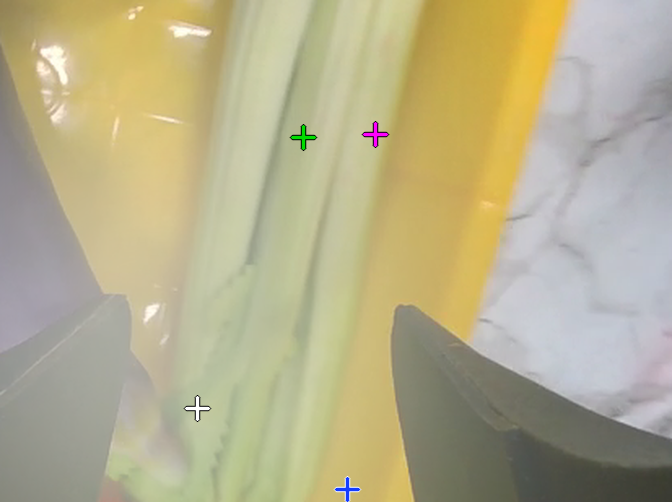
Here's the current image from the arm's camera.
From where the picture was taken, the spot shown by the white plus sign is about 189 mm away.
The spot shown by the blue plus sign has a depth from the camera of 192 mm.
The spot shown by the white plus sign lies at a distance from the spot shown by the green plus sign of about 86 mm.
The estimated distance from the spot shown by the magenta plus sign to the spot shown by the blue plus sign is 105 mm.
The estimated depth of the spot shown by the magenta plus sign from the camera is 183 mm.
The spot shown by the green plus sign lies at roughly 176 mm from the camera.
